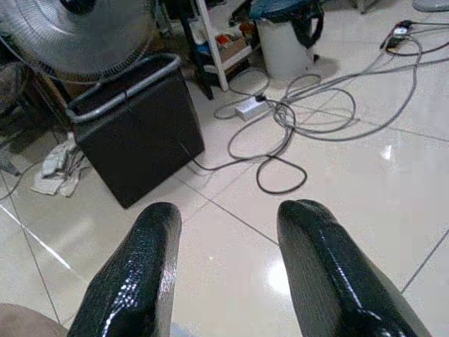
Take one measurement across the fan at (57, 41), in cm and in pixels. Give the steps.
True size ≈ 39.8 cm
Endpoints: (3, 41), (149, 41)
Size in the image = 149 - 3 = 146 px
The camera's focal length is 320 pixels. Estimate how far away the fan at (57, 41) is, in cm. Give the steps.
Distance = focal length · true size / size in the image = 320 · 39.8 / 146 = 87.2 cm
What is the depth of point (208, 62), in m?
1.401
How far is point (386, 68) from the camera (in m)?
1.160
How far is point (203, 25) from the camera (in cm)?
127.5
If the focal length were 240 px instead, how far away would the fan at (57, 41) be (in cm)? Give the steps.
Distance = focal length · true size / size in the image = 240 · 39.8 / 146 = 65.4 cm
